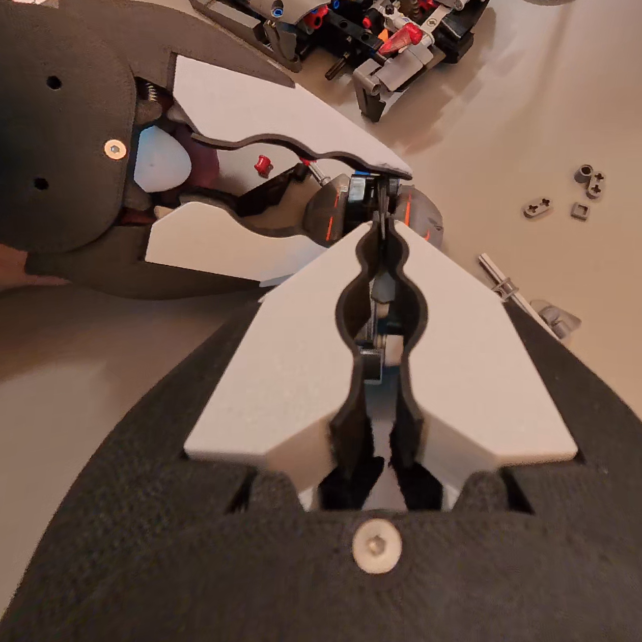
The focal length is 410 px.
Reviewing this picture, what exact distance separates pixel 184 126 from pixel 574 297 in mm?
194

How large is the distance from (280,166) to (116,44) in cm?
11.6

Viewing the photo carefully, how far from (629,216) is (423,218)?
116 mm

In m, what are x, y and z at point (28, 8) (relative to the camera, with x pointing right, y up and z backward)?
(-0.082, 0.091, -0.119)

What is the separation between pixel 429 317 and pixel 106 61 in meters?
0.126

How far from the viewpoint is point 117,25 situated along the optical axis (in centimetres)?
12.8

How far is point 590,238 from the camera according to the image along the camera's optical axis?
0.190 meters

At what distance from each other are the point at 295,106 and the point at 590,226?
16.0cm

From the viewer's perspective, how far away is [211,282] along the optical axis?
16.1cm

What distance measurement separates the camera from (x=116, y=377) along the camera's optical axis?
0.235 meters

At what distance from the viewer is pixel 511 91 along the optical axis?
0.696ft

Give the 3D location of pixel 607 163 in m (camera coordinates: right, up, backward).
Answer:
(0.158, 0.087, -0.194)

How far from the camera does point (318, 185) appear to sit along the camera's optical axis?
9.05 inches

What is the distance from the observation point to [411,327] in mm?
103

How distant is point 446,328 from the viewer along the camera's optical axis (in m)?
0.086

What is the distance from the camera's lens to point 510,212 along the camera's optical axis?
202mm

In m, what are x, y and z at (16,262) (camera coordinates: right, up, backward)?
(-0.127, 0.029, -0.196)
